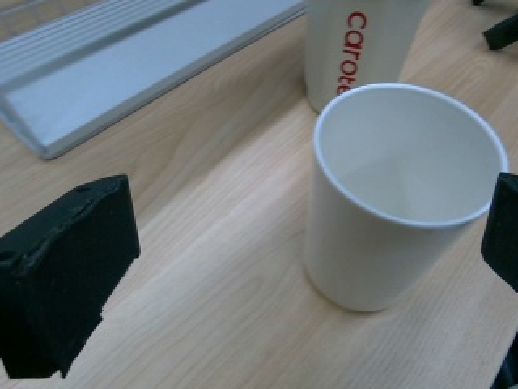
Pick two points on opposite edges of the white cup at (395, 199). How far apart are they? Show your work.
Real span: about 6.8 cm
Edges: (317, 120), (444, 249)
Apparent span = sqrt((444 - 317)^2 + (249 - 120)^2) = 181 px
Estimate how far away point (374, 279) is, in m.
0.158
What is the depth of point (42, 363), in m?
0.058
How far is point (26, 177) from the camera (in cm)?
24.8
